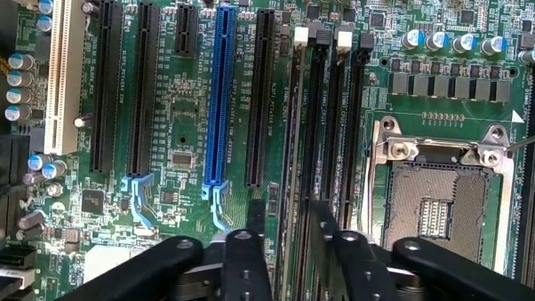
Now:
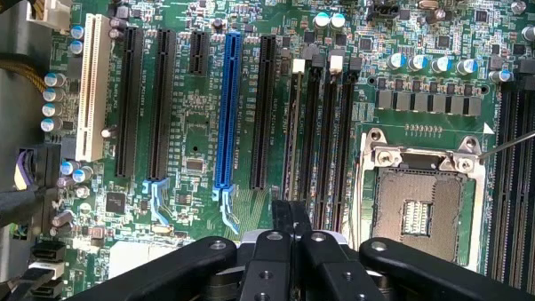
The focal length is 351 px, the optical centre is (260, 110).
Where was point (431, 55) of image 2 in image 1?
[452, 32]
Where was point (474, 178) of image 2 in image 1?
[500, 173]
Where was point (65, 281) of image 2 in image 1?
[36, 291]
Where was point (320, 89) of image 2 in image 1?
[325, 71]
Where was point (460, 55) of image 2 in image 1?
[486, 32]
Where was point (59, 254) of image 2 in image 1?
[27, 260]
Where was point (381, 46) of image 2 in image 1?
[395, 22]
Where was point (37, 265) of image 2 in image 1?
[3, 272]
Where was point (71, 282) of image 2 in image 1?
[43, 292]
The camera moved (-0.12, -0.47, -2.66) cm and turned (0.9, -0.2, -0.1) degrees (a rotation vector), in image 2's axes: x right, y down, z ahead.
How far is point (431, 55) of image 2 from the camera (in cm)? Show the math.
Same point in image 1: (452, 32)
Lens distortion: small
With the camera's turn undone = (452, 32) rotated by (-0.9, 0.2, 0.1) degrees = (453, 38)
Disparity in x = 453 - 431 = 22 px
Pixels from centre = 453 - 260 = 193 px
Depth = (focal length * move right - pixels from centre * move ahead) / disparity = (351 * (-0.12) - 193 * (-2.66)) / 22 = (-42.12 - (-513.38)) / 22 = 471.26 / 22 = 21.4 cm
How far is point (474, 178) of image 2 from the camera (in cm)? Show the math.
Same point in image 1: (500, 173)
Lens distortion: small
With the camera's turn undone = (500, 173) rotated by (-0.9, 0.2, 0.1) degrees = (502, 179)
Disparity in x = 502 - 474 = 28 px
Pixels from centre = 502 - 260 = 242 px
Depth = (focal length * move right - pixels from centre * move ahead) / disparity = (351 * (-0.12) - 242 * (-2.66)) / 28 = (-42.12 - (-643.72)) / 28 = 601.6 / 28 = 21.5 cm
